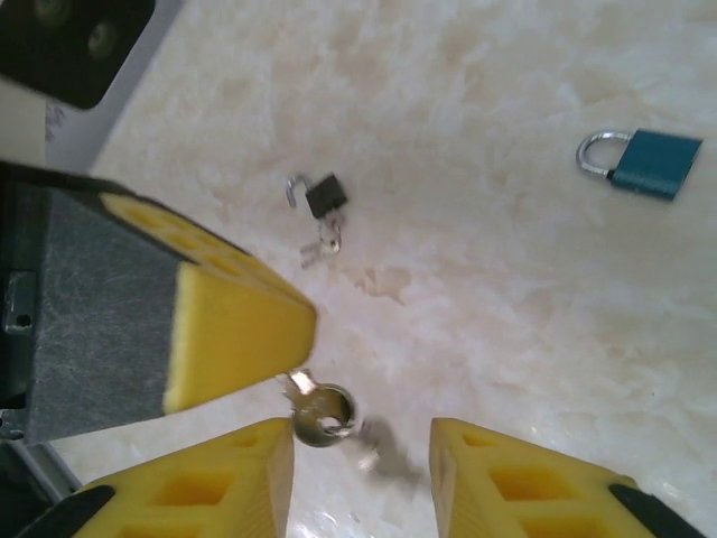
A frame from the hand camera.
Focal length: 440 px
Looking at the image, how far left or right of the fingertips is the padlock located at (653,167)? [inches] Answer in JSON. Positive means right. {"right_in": 6.8}
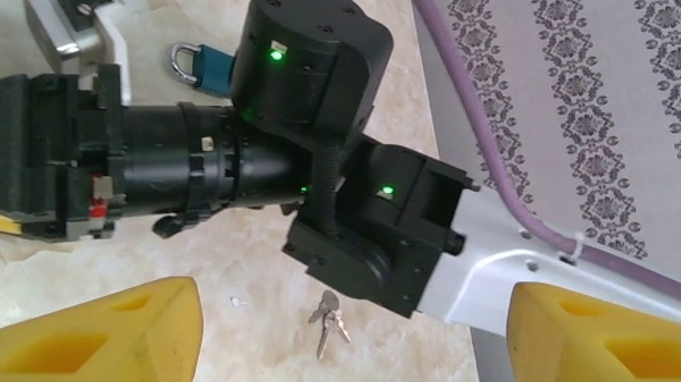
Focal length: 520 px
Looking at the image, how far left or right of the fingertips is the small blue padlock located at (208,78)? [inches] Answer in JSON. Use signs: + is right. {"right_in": -4.6}
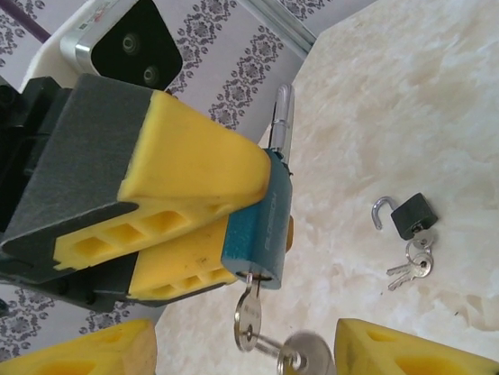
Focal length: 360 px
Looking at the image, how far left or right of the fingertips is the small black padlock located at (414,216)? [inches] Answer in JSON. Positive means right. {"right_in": 5.5}
